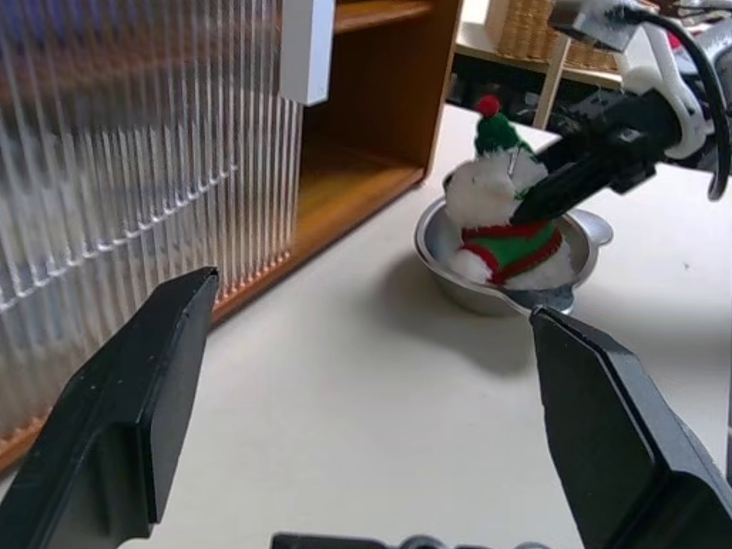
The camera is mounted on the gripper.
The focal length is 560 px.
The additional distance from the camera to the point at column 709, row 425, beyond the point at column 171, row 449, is 24.1 centimetres.
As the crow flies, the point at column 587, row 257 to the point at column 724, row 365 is 10.9 centimetres.
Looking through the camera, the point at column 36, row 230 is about 20.9 centimetres away.
